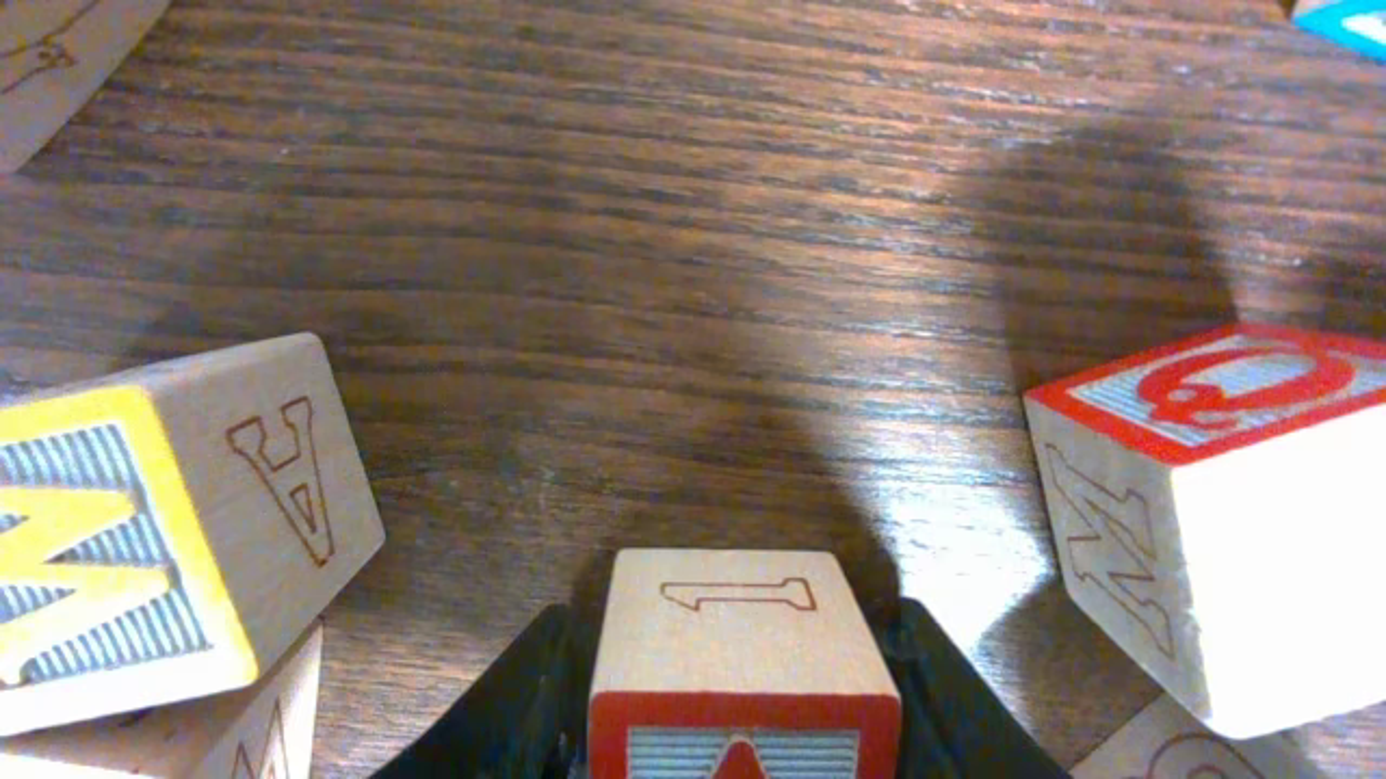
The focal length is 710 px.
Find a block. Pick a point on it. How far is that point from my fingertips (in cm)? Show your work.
Where the fingertips would meet: at (685, 644), depth ≈ 9.5 cm
Block: at (1209, 442), depth ≈ 6.6 cm
Ahead = object depth − fingertip depth = 6.6 − 9.5 = -2.9 cm
Right of the fingertips ≈ 5.0 cm
Down from the fingertips ≈ -3.0 cm
Total distance = √(ahead² + right² + down²) = √((-2.9)² + 5.0² + (-3.0)²) = 6.5 cm
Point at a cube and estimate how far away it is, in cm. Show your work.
Location: (743, 689)
Edges: (596, 664), (882, 664)
Span in pixels = 882 − 596 = 286 px
Actual span ≈ 2.9 cm
Distance from the camera = focal length × actual span / span in pixels = 710 × 2.9 / 286 = 7.2 cm
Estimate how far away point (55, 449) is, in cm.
6.1
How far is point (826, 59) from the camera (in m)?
0.084
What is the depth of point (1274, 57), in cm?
8.4
